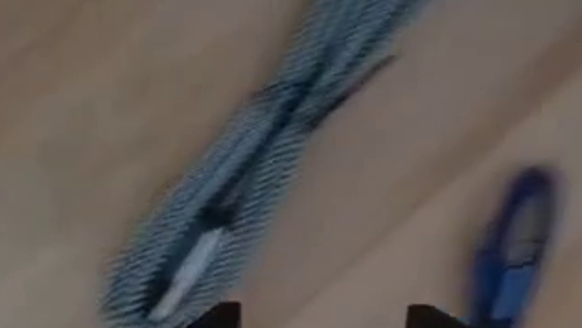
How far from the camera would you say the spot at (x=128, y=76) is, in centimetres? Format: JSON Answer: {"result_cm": 15.9}
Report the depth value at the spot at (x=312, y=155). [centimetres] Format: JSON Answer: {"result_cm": 17.5}
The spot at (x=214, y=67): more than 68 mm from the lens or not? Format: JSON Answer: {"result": true}
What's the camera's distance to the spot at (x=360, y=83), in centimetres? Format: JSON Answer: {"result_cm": 17.5}
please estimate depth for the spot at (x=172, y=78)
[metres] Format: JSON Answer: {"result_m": 0.162}
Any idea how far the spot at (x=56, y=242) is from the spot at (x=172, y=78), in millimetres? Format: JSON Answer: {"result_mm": 55}
